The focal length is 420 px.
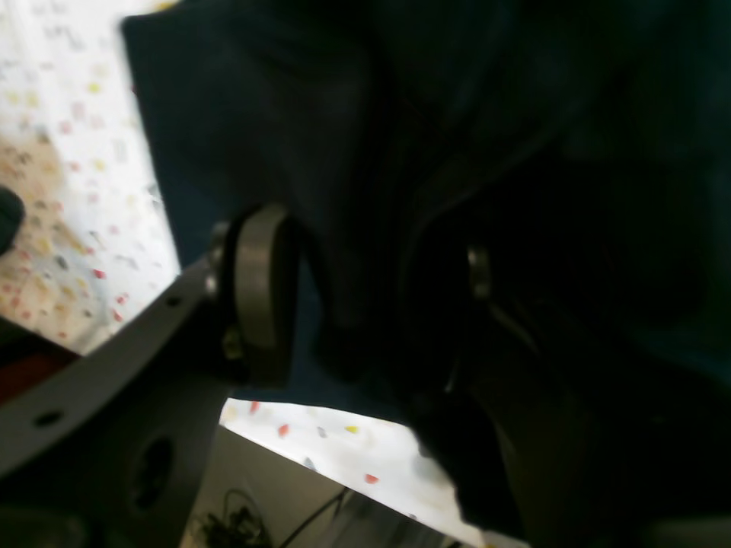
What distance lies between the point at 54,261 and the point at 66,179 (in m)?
0.10

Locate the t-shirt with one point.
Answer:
(553,152)

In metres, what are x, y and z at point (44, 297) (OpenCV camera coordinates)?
(-0.298, 0.022, 0.379)

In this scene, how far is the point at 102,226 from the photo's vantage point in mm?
293

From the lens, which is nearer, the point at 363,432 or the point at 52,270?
the point at 363,432

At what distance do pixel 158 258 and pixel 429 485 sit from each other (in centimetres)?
21.4

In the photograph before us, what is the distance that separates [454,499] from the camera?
0.658ft

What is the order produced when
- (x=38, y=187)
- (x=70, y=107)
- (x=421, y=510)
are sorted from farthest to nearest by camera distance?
(x=38, y=187) → (x=70, y=107) → (x=421, y=510)

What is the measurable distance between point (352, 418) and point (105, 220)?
220mm

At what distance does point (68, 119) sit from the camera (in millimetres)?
268

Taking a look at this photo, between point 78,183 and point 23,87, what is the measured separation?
0.07 meters

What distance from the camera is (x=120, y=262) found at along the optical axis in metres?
0.30

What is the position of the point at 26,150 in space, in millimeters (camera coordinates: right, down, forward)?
(-259, -94, 310)

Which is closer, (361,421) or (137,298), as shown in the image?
(361,421)

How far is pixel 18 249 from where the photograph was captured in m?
0.38

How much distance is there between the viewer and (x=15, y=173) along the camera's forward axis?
0.33 m

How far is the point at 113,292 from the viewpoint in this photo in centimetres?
32.0

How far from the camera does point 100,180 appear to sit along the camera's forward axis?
27.4 centimetres
